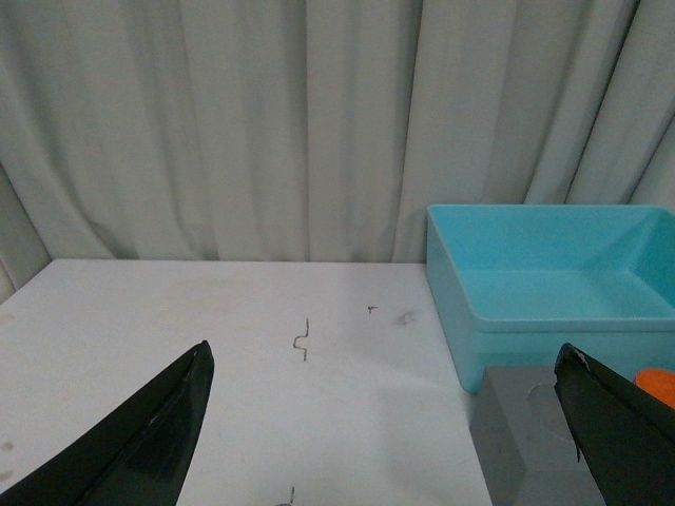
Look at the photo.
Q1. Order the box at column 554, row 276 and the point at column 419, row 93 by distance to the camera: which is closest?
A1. the point at column 419, row 93

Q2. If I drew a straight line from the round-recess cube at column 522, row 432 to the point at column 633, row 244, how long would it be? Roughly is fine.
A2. 427 mm

